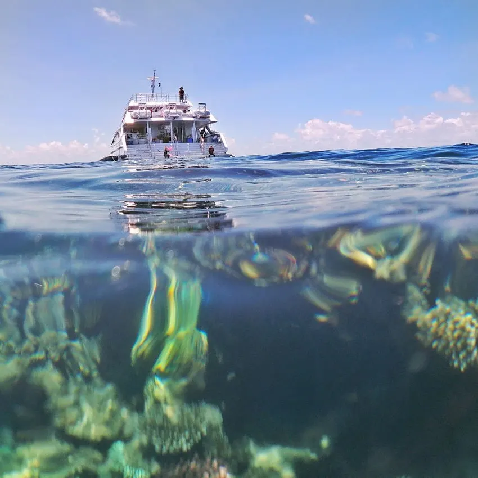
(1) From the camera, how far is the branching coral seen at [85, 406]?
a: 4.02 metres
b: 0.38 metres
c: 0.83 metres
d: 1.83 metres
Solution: d: 1.83 metres
